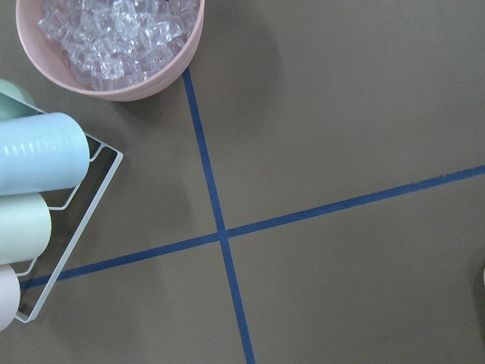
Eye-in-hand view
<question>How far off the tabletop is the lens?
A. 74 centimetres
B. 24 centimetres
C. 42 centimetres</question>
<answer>C.</answer>
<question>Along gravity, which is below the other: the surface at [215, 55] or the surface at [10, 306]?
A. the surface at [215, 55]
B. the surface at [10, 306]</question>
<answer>A.</answer>
